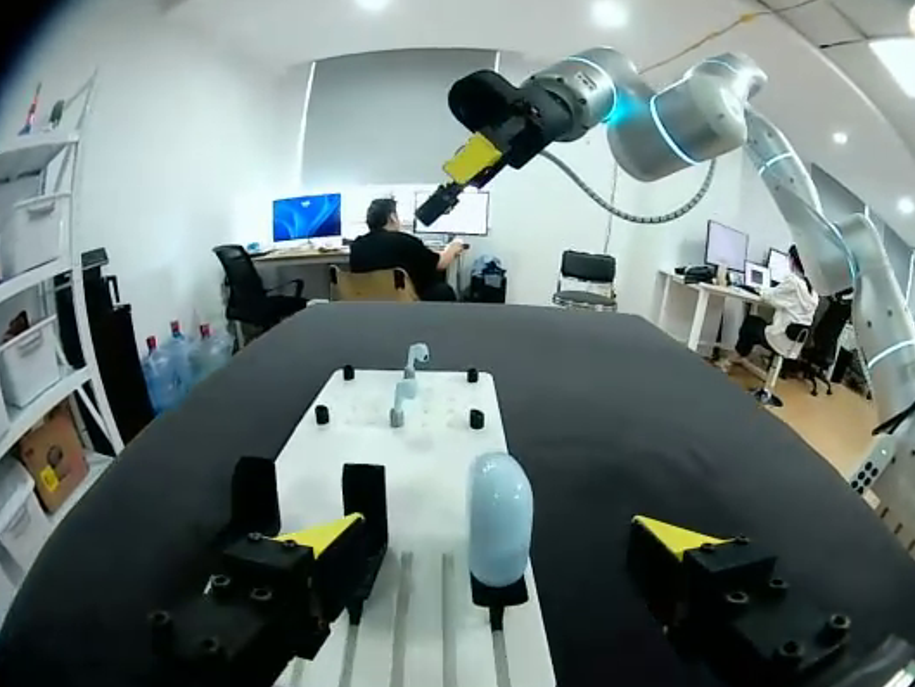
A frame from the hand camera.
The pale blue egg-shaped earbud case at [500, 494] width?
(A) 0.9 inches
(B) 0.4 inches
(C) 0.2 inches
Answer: (A)
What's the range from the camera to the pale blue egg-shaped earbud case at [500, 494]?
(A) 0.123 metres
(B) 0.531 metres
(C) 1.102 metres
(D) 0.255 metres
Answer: (A)
